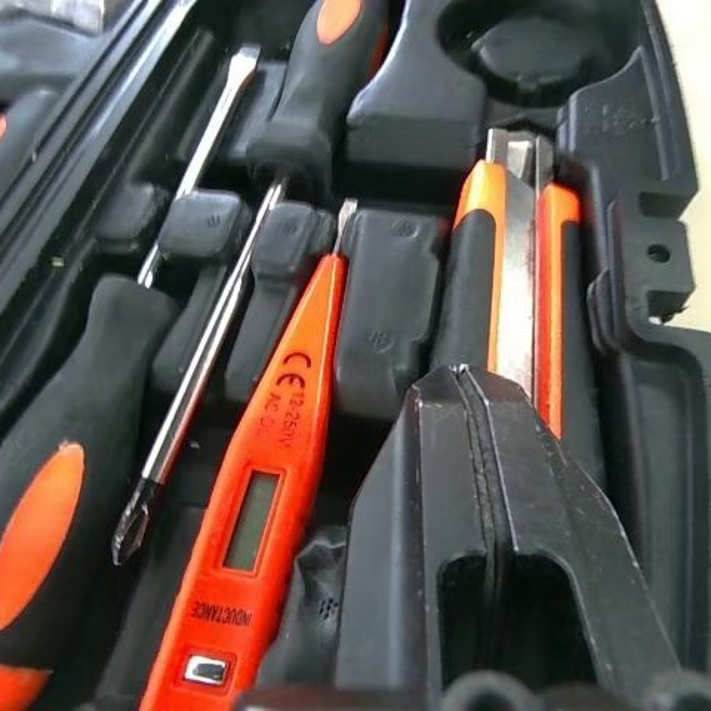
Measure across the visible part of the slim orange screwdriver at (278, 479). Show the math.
Real span ≈ 1.7 cm
Edge pixels: (223, 462), (315, 492)
Apparent span = √((315 - 223)² + (492 - 462)²) = 97 px
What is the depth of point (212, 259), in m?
0.128
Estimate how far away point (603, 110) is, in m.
0.145
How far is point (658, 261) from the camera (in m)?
0.119
